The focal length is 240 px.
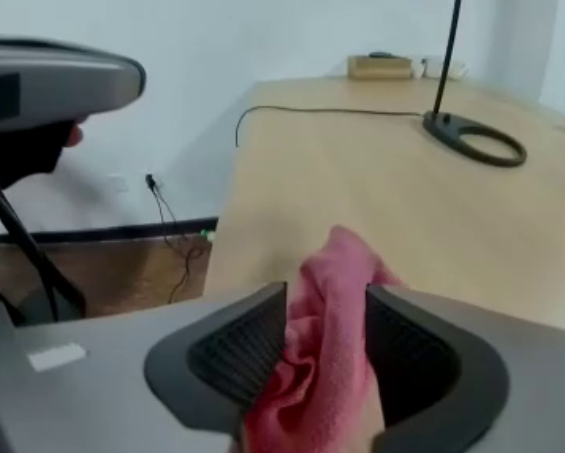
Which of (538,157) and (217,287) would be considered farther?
(538,157)

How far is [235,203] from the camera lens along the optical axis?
11.15 inches

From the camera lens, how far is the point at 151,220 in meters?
1.286

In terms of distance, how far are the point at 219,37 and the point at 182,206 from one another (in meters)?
0.820

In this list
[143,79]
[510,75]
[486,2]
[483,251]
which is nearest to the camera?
[143,79]

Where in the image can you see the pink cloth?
(322, 336)

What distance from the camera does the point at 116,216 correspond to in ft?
4.127

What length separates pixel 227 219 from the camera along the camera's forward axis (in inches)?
10.40

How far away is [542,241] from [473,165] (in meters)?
0.159

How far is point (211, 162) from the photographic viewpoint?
1.071 m

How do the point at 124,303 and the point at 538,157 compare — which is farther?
the point at 124,303

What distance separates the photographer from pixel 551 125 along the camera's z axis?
1.120 feet

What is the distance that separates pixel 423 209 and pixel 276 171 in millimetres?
195

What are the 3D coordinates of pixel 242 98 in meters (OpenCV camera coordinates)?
(-0.176, -0.503, 0.883)

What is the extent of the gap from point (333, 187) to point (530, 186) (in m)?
0.285

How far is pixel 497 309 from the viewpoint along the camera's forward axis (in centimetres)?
14.0

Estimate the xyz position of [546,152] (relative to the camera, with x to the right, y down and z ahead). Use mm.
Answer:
(487, -109, 267)

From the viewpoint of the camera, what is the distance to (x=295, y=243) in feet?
0.746
